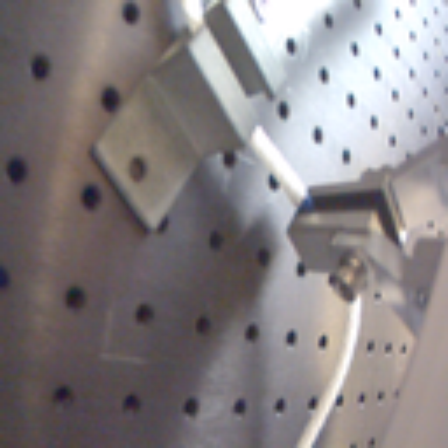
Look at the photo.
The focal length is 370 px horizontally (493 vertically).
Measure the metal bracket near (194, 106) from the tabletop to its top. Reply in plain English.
Its top is 2.9 centimeters up.
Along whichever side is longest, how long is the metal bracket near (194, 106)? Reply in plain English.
4.5 centimeters, roughly.
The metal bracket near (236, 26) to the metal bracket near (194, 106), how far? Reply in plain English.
~2.3 centimeters
